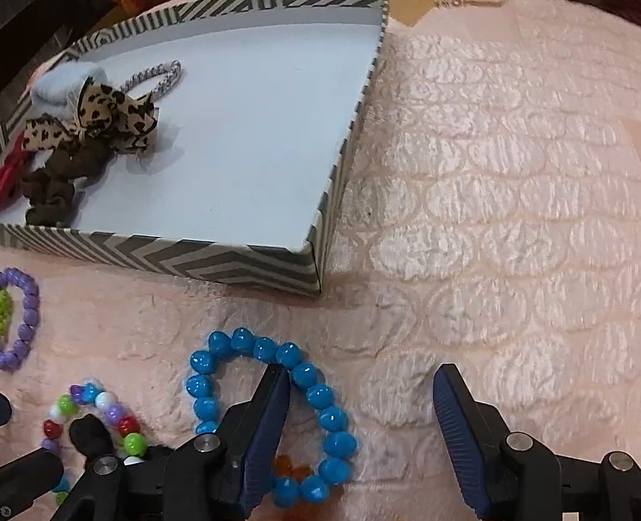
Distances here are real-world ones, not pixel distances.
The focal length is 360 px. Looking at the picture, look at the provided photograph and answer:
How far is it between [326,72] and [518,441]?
211mm

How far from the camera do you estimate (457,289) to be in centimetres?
12.9

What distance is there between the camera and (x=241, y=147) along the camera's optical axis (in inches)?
6.87

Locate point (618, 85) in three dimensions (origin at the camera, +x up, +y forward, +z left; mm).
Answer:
(148, 184, -232)

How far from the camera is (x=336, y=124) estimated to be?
173mm

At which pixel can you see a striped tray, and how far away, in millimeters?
[167, 257], 121 millimeters

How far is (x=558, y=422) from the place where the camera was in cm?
9.9

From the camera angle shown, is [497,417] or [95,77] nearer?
[497,417]

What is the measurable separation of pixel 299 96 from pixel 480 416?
181mm

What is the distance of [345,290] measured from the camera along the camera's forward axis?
0.440ft

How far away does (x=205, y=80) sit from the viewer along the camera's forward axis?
214mm

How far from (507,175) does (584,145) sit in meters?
0.07

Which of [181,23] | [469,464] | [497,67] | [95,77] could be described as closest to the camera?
[469,464]

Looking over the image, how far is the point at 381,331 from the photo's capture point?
0.411 ft

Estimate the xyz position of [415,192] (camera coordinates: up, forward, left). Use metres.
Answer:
(0.031, 0.152, -0.041)

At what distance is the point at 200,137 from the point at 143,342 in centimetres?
11.3

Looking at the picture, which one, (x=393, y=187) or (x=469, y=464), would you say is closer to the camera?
(x=469, y=464)

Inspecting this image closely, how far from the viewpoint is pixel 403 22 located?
23.1 centimetres

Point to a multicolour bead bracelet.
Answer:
(91,408)

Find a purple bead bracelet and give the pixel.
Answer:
[26,319]

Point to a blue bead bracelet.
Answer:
[322,411]
